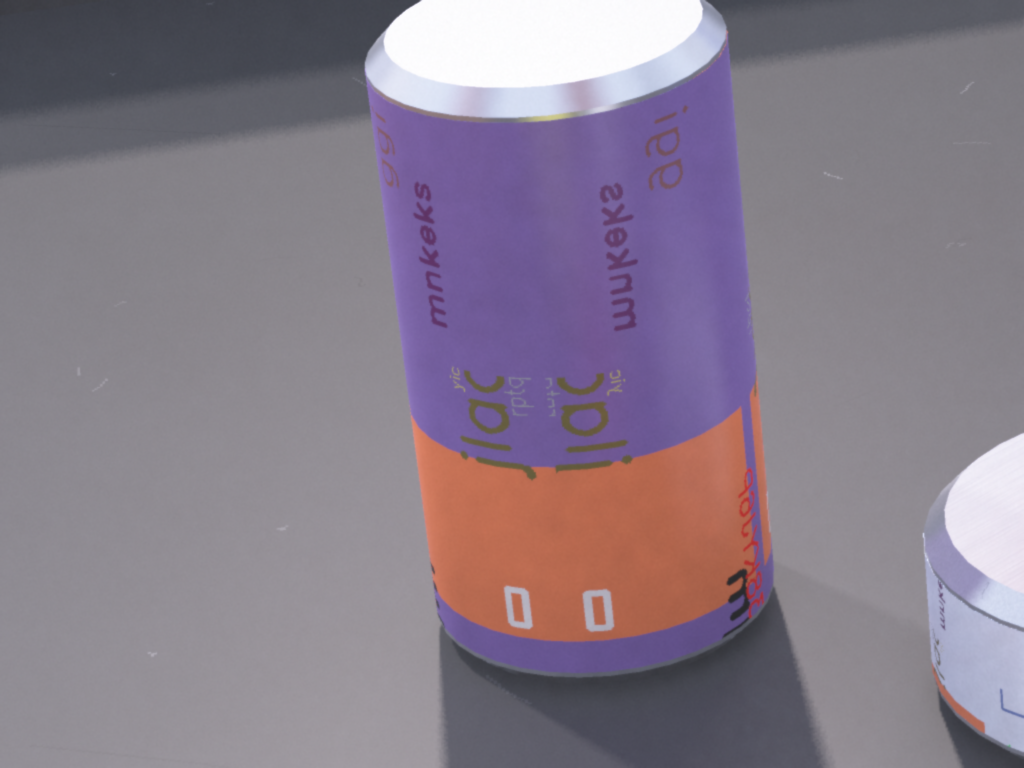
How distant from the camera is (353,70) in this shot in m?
1.012

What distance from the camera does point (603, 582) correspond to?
0.705m

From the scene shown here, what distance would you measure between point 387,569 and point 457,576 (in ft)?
0.164

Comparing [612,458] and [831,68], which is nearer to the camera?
[612,458]

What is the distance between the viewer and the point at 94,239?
0.930m

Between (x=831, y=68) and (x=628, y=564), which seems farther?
(x=831, y=68)

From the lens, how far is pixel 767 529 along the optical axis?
730 millimetres

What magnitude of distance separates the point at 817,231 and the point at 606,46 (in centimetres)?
22.0

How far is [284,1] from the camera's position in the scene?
106.4 cm

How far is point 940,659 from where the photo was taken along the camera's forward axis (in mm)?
690

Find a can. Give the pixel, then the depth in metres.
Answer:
(575, 328), 0.681 metres

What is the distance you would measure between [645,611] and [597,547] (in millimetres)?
17

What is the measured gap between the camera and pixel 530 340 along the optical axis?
68.3 cm

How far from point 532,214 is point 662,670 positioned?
0.324 ft

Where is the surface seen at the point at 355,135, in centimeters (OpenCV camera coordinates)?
(-4.0, -6.3, 97.2)

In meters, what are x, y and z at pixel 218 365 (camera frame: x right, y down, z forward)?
(-0.066, -0.004, 0.860)

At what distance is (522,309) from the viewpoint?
68.1cm

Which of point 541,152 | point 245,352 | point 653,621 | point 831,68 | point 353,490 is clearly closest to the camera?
point 541,152
